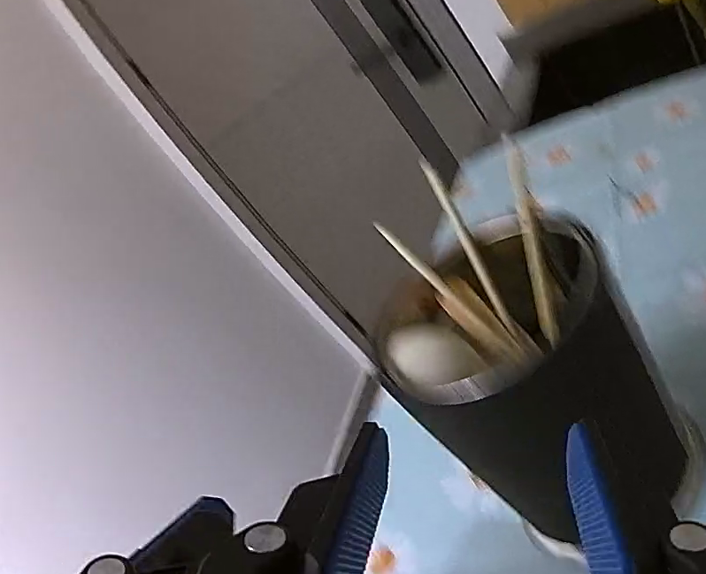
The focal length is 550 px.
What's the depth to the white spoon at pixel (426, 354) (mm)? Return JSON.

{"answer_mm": 231}

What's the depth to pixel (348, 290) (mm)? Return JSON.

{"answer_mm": 1838}

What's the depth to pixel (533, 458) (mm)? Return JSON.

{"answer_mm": 201}

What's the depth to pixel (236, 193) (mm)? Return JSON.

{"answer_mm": 1696}

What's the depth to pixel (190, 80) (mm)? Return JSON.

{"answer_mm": 1455}

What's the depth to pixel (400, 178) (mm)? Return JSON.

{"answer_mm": 1454}

